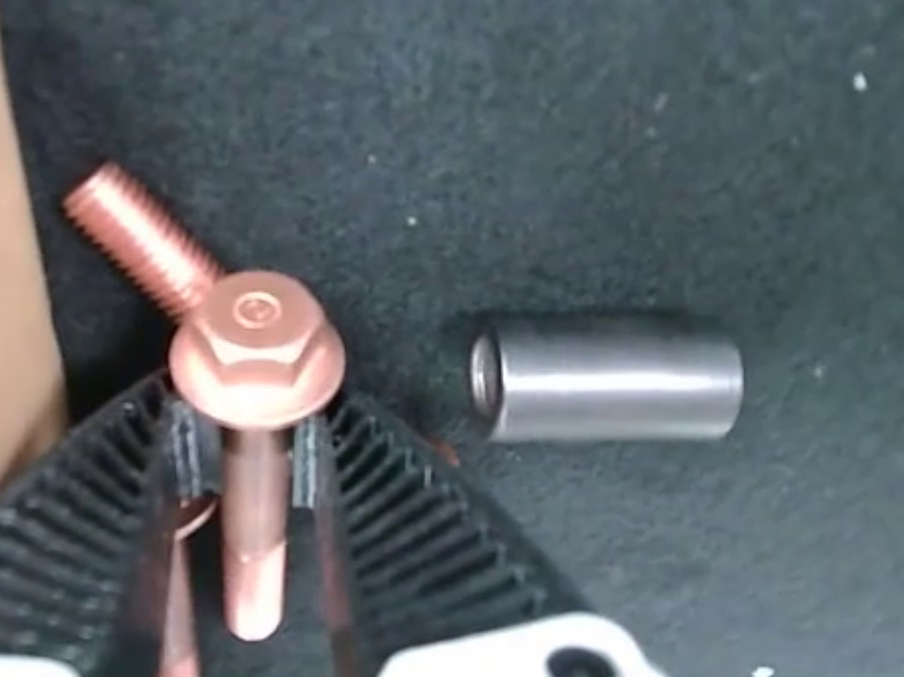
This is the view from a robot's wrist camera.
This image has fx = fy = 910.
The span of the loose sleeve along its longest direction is 0.035 m.
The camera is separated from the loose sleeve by 0.118 m.
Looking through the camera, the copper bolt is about 0.104 m away.
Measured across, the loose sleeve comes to 0.017 m.
